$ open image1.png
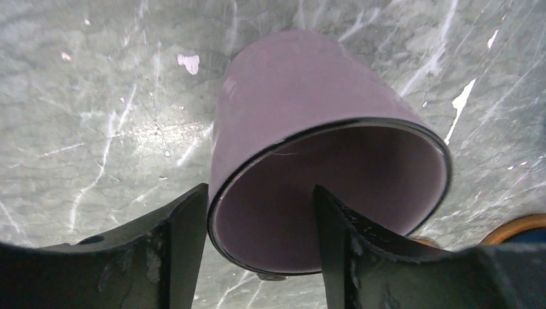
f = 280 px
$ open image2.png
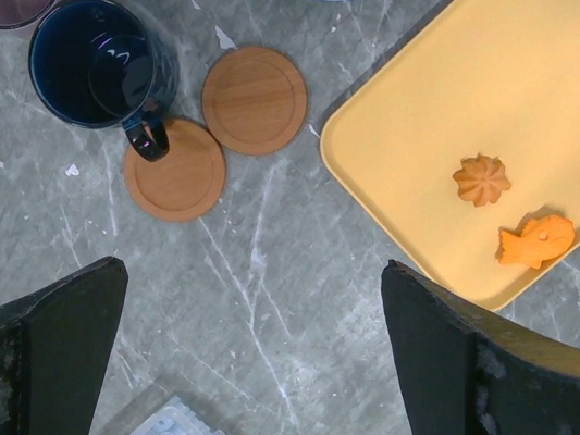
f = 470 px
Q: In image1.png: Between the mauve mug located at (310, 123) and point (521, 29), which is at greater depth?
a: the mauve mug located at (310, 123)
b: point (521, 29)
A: b
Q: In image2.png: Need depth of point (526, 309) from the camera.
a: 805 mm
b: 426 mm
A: b
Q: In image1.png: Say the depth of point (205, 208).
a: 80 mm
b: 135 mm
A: b
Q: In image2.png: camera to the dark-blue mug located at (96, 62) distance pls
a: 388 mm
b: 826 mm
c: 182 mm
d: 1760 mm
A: a
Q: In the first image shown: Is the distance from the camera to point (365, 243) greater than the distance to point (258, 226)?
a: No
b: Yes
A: a
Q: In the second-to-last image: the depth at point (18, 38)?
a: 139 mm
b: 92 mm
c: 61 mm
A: a
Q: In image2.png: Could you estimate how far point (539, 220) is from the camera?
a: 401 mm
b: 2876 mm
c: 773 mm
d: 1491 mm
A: a
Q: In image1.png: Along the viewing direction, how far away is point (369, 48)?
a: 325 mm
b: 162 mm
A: b
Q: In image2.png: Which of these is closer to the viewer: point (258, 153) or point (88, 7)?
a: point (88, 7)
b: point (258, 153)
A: a
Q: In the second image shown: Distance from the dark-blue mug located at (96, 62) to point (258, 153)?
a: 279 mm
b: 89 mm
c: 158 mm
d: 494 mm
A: c
